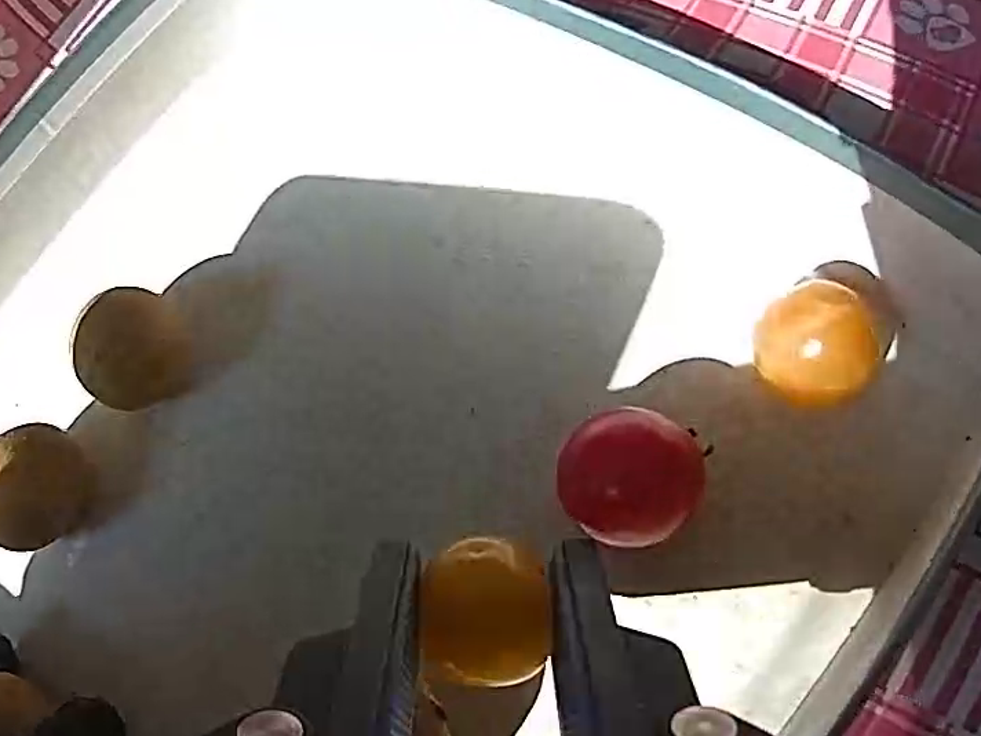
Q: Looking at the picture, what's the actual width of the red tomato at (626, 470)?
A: 0.9 inches
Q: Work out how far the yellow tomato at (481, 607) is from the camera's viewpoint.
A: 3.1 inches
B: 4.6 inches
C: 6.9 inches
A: B
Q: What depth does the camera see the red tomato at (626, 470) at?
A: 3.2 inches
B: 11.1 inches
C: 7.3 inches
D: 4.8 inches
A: D
